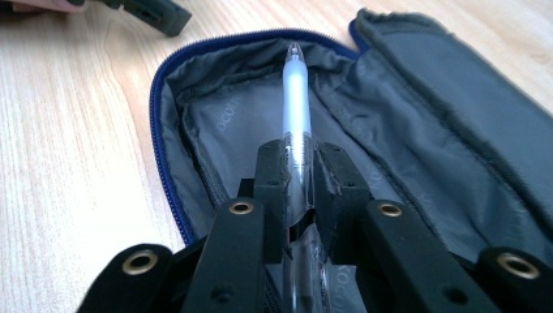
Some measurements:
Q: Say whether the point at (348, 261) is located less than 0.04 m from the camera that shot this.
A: nope
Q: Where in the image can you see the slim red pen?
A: I can't find the slim red pen in this picture.
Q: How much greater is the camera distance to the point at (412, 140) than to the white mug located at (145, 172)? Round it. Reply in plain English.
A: I can't tell, because I don't see any white mug.
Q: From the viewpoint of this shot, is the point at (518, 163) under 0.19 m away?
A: yep
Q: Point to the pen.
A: (296, 98)
